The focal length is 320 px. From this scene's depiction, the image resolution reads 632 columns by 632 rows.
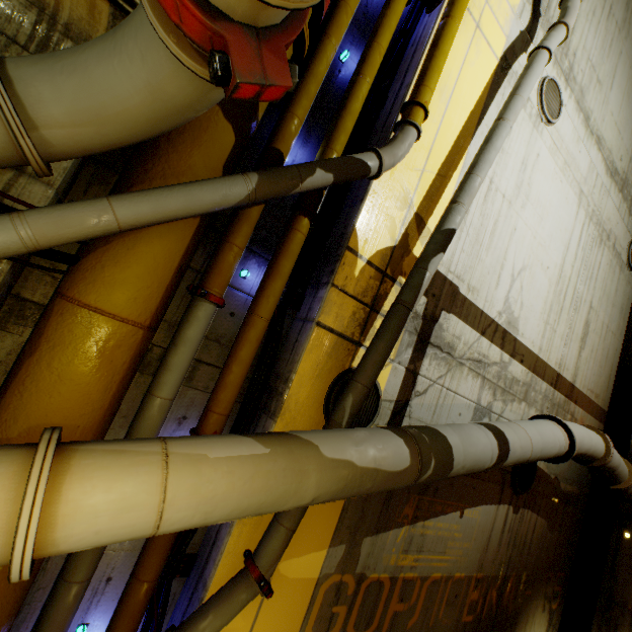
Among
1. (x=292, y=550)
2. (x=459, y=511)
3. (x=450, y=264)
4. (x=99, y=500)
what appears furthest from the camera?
(x=459, y=511)

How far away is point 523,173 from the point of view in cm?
560

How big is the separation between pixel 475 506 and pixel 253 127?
21.0 ft

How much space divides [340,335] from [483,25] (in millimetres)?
5125

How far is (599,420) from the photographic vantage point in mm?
8280

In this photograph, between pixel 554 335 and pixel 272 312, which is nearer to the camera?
pixel 272 312

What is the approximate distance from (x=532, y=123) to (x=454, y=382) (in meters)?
4.76

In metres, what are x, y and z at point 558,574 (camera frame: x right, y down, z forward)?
(5.57, 5.95, 7.50)

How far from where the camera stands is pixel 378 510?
4225 millimetres

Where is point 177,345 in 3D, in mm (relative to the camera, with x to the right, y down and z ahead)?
(-1215, 261, 2847)

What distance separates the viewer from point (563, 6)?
16.6 feet

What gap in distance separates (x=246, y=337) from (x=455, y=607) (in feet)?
19.1

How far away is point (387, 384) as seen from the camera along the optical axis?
4167 millimetres

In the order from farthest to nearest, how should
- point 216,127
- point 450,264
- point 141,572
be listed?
1. point 450,264
2. point 141,572
3. point 216,127

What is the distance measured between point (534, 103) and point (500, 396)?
16.9ft

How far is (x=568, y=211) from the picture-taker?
663 cm

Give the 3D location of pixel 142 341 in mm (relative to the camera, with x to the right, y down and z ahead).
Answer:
(-1352, 199, 2520)

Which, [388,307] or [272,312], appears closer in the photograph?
[272,312]

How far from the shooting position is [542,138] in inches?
231

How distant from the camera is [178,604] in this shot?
3.33 metres

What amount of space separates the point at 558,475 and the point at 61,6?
10.3 meters

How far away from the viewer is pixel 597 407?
321 inches

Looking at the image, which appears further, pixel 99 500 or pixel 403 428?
pixel 403 428
